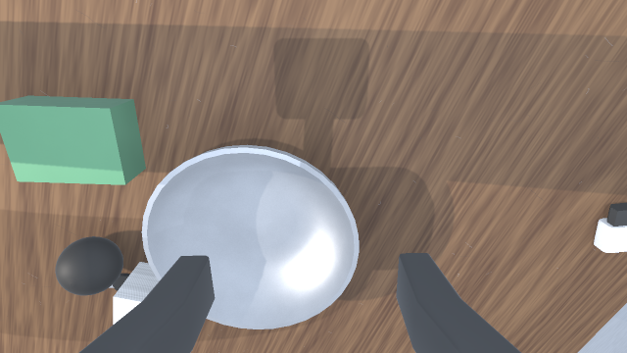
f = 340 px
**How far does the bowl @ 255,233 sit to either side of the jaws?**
Around 4.1 cm to the left.

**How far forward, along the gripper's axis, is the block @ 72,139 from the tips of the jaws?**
Around 9.7 cm to go.

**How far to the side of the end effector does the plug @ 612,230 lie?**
From here, 20.5 cm to the right.

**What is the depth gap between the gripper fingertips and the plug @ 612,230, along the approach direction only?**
Looks like 11.8 cm.

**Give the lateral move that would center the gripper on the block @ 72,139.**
Close to 13.6 cm to the left.

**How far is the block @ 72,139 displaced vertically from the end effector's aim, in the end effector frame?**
Around 2.1 cm up, I think.

